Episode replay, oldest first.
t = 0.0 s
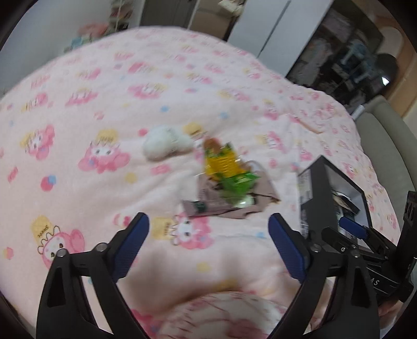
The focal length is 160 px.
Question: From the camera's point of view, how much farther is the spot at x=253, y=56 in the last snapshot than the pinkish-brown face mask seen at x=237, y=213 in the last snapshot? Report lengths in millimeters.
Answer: 534

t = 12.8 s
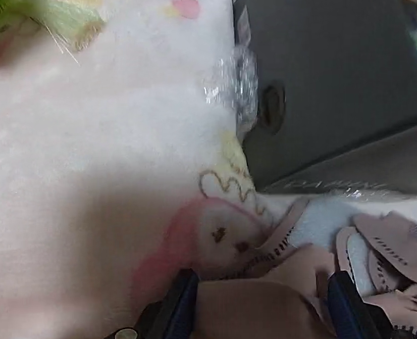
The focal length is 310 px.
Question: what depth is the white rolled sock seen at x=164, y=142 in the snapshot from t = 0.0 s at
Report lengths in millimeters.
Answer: 258

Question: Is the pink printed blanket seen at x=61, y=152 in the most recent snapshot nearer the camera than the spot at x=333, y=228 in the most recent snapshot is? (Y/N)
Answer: Y.

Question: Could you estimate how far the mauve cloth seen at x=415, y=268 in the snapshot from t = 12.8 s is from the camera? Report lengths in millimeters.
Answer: 122

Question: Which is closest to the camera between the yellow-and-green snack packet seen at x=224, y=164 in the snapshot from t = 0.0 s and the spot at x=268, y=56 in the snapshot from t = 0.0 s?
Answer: yellow-and-green snack packet seen at x=224, y=164 in the snapshot from t = 0.0 s

